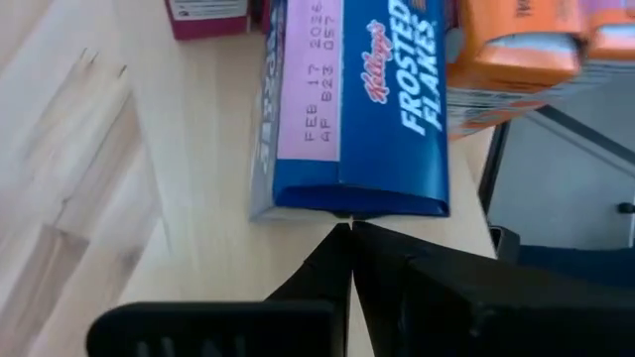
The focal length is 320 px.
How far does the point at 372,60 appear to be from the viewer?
0.076m

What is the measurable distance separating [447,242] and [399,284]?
16.8cm

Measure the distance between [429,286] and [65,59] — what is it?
37.6 cm

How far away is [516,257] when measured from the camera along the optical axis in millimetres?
333

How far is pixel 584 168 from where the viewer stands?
1432 millimetres

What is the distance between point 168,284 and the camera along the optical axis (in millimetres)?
294

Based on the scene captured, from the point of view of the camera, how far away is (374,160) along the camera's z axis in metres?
0.072

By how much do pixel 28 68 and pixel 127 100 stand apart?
3.30 inches

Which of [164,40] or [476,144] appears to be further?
[476,144]

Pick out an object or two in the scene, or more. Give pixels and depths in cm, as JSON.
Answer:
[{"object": "orange boxes", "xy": [516, 50], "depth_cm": 8.3}]

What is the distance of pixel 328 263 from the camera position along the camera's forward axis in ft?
0.238

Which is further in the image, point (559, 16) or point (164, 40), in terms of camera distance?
point (164, 40)

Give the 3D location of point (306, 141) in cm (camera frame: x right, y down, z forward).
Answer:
(-0.3, -0.9, 7.3)

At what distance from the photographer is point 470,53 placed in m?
0.082

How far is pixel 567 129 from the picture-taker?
143.7 cm

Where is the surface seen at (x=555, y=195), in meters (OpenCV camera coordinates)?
(1.009, 0.061, 1.366)

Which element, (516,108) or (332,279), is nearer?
(332,279)

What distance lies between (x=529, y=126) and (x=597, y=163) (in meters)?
0.406
